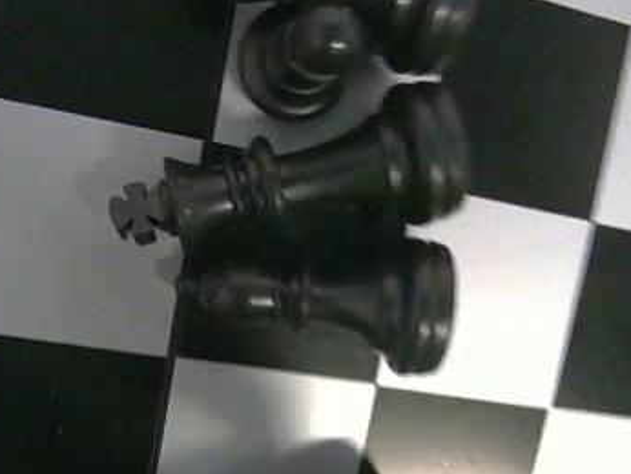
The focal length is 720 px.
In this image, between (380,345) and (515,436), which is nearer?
(380,345)

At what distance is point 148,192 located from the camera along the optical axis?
10.1 cm

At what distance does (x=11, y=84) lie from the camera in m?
0.095

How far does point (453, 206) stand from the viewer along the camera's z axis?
0.315ft

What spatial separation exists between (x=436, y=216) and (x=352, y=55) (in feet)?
0.080

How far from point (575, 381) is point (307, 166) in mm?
62

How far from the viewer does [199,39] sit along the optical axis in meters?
0.102

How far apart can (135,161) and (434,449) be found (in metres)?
0.065

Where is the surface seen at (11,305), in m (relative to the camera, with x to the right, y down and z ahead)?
(-0.042, 0.009, 0.097)

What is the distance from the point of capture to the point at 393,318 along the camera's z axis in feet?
0.308

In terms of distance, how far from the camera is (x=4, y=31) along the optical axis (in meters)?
0.095

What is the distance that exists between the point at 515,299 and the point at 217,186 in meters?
0.054

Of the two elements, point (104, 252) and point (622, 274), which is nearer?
point (104, 252)

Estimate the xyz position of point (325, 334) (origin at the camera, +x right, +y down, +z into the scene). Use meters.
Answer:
(0.001, 0.015, 0.109)

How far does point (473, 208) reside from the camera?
11.4 centimetres

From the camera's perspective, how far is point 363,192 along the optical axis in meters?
0.095

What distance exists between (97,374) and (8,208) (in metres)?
0.026

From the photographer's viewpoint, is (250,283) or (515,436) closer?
(250,283)

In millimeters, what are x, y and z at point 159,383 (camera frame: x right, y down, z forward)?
(-23, 22, 103)

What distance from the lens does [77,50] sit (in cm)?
9.8

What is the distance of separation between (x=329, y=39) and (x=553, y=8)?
50 millimetres
